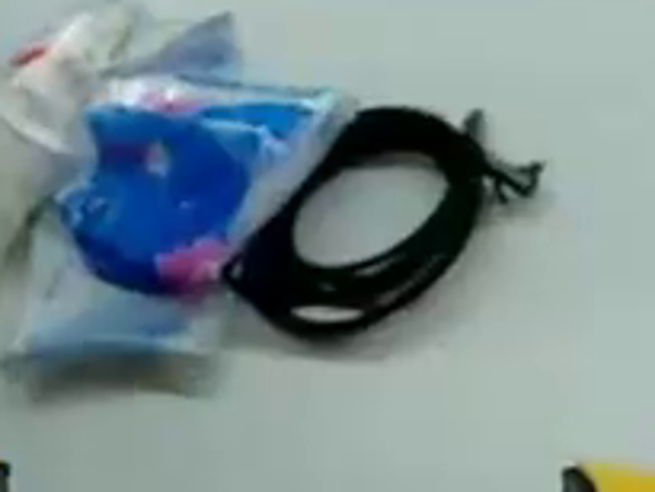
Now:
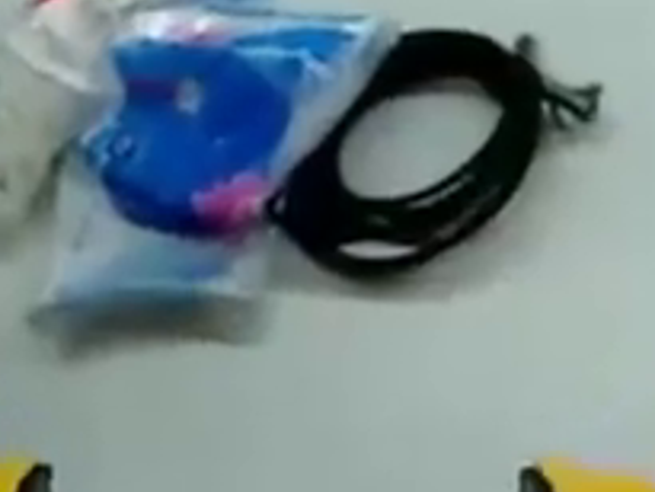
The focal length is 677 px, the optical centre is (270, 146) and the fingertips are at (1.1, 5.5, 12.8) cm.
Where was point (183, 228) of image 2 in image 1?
[146, 286]
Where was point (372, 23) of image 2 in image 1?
[329, 100]
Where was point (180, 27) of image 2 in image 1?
[152, 95]
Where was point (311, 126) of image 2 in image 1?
[268, 197]
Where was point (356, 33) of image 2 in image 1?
[314, 109]
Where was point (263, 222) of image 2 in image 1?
[220, 285]
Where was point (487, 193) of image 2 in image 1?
[428, 263]
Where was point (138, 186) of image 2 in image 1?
[108, 245]
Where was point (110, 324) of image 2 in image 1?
[76, 373]
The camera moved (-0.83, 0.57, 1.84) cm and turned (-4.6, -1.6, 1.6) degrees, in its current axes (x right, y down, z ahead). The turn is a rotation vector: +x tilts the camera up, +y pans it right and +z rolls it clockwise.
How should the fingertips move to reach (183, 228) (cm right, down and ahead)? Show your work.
Match in image 1: (146, 286)
Lens distortion: too large to triangulate
Depth ≈ 27.9 cm
Right of the camera = (x - centre x) · depth / focal length = (183 - 270) · 27.9 / 677 = -3.6 cm
Down from the camera = (y - centre y) · depth / focal length = (228 - 146) · 27.9 / 677 = 3.4 cm
From the fingertips = (right, down, depth) - fingertips = (-3.6, 3.4, 27.9) - (1.1, 5.5, 12.8) = (-4.7, -2.1, 15.1) cm
Between the fingers? no
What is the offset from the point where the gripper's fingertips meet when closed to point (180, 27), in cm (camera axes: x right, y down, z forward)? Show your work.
Match in image 1: (152, 95)
Lens distortion: too large to triangulate
Depth ≈ 32.1 cm
Right of the camera ≈ -4.3 cm
Down from the camera ≈ -5.8 cm
From the fingertips = (right, down, depth) - fingertips = (-4.3, -5.8, 32.1) - (1.1, 5.5, 12.8) = (-5.4, -11.3, 19.3) cm
Between the fingers? no
